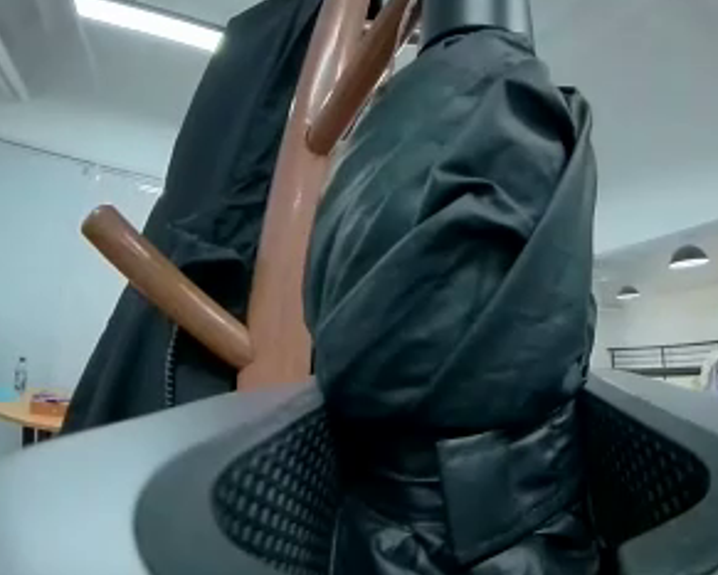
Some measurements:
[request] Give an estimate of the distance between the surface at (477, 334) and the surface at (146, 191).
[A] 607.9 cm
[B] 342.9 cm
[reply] [B]
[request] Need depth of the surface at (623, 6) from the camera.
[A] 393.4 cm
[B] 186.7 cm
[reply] [B]
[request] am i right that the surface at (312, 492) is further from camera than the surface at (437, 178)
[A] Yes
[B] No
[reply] [A]
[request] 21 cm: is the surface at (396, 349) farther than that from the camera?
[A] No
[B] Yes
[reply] [A]
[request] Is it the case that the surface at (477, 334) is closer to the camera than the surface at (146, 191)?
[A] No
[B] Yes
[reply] [B]
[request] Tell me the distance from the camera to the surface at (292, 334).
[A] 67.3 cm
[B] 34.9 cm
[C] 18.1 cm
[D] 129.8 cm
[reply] [C]
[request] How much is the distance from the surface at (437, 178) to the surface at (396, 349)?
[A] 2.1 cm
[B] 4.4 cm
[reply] [B]
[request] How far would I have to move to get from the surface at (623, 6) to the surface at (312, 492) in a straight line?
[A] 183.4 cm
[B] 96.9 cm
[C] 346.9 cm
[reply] [C]
